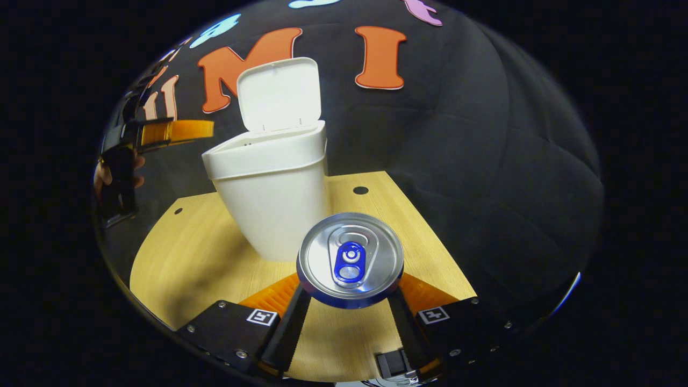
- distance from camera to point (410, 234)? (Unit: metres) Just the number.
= 0.375
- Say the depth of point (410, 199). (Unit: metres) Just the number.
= 0.669
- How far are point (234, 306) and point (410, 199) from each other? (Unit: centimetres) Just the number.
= 69.4
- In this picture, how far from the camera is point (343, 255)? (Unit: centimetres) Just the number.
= 9.0
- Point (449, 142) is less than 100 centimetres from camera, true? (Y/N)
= Y
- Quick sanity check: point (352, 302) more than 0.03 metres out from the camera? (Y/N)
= Y
